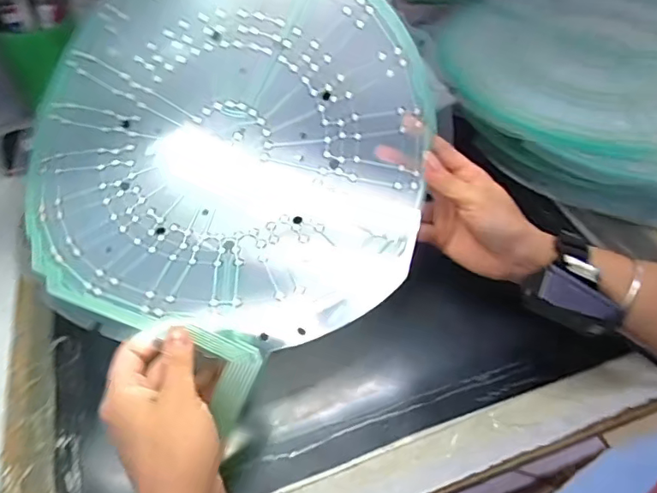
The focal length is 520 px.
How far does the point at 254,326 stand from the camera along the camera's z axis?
0.376 meters

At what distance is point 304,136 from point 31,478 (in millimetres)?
322

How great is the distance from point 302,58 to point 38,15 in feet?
1.070

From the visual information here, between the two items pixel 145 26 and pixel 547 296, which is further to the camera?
pixel 145 26

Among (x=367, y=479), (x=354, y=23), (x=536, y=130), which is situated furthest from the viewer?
(x=536, y=130)

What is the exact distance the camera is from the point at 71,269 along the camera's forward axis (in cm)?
39.6

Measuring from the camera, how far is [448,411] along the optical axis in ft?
1.337

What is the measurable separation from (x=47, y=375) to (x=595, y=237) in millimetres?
522

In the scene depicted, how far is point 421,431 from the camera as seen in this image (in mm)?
398

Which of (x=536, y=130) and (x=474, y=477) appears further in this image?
(x=536, y=130)

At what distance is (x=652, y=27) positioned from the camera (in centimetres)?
62.1

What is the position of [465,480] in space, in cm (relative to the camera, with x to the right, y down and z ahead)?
(9.5, 16.1, 37.9)

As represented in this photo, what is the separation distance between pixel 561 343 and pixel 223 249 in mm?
286

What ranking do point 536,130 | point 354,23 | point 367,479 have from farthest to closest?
point 536,130
point 354,23
point 367,479

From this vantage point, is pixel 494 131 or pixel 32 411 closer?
pixel 32 411

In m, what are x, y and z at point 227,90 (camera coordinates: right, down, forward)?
(-0.089, -0.137, 0.450)

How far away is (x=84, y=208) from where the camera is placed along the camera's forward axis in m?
0.436

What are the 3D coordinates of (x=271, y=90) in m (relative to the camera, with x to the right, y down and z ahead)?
(-0.050, -0.135, 0.444)

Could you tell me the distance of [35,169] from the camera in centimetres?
45.3

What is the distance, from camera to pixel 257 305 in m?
0.384

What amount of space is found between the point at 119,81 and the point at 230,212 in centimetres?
16.4

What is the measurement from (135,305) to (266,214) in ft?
0.402

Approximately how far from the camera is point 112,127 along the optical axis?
1.504ft
